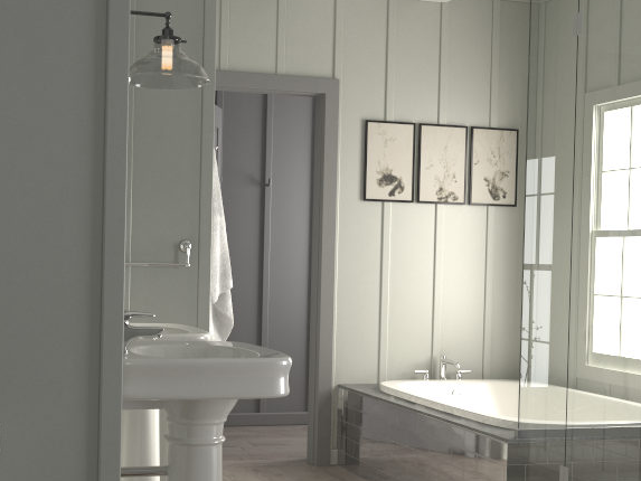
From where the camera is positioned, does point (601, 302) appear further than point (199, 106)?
No

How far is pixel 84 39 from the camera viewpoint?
2.40 m

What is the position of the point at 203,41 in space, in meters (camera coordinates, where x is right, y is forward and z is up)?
(-0.52, 4.34, 0.87)

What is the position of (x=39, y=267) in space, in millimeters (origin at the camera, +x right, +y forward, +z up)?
(-683, 2349, -66)

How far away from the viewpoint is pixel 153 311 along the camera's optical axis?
4.24 m

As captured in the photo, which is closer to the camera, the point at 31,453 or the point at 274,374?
the point at 31,453

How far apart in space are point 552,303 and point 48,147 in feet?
7.56

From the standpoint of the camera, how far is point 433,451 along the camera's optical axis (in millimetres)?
4686

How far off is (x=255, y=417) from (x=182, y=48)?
10.8 ft

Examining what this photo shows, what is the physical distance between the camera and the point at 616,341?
365 centimetres

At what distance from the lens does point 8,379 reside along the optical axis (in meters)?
2.32

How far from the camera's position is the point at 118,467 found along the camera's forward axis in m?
2.41

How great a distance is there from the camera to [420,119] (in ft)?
19.4

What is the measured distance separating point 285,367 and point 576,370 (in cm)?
150

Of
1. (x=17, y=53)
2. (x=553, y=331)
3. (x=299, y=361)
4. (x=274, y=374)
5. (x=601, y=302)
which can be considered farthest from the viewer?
(x=299, y=361)

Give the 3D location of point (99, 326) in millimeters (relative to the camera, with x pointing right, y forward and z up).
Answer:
(-548, 2404, -212)

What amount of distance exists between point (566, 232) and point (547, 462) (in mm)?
899

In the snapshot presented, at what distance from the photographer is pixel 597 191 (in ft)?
12.4

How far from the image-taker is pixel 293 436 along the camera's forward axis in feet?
21.4

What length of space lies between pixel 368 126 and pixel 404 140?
235 mm

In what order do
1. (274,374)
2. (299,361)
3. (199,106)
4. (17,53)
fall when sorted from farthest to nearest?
(299,361), (199,106), (274,374), (17,53)

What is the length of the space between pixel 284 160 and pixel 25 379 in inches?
187

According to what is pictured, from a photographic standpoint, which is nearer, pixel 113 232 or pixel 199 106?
pixel 113 232
